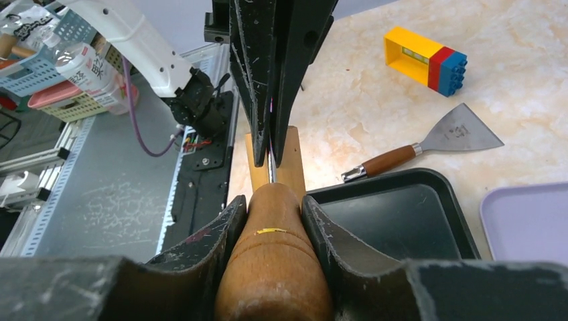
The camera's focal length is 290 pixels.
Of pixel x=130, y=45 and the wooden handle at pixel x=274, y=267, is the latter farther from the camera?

No

